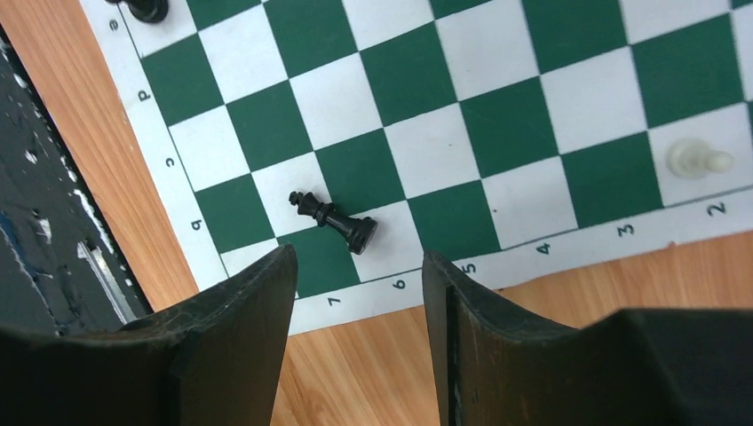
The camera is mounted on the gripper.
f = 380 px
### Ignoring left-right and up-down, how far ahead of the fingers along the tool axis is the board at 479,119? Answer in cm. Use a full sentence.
Along the tool axis, the board at 479,119 sits beyond the tool tip by 6.3 cm.

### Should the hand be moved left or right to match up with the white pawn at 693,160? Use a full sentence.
Measured against the claw, the white pawn at 693,160 lies right.

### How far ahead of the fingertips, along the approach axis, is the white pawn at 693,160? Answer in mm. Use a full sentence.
Along the gripper's pointing direction, the white pawn at 693,160 lies ahead of the fingertips by 41 mm.

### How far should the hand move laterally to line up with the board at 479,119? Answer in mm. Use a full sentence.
Centering the tool tip on the board at 479,119 calls for a sideways translation of 55 mm to the right.

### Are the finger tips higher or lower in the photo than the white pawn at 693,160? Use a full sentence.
In the photo, the finger tips appear lower than the white pawn at 693,160.

